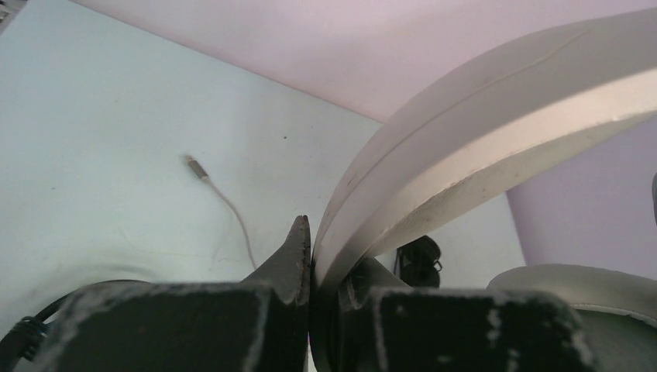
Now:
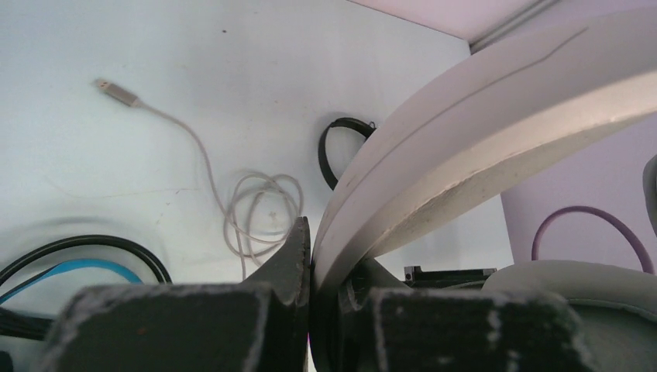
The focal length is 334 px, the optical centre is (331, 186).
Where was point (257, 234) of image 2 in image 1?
hidden
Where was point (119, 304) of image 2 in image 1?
on the gripper
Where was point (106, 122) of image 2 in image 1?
[178, 192]
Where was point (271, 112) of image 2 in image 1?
[313, 205]
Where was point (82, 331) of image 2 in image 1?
on the gripper
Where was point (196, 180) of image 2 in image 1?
[238, 252]
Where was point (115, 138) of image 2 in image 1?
[180, 205]
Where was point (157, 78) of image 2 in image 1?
[225, 165]
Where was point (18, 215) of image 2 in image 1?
[89, 256]
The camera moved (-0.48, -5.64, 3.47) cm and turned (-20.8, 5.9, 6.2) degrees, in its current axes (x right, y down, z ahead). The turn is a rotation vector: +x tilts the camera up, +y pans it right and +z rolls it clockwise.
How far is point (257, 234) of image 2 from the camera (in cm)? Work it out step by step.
Same point in image 1: hidden, so can't triangulate
Depth: about 48.8 cm
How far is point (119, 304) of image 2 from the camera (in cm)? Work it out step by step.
Same point in image 1: it moves with the camera, so can't triangulate
Depth: about 3.3 cm
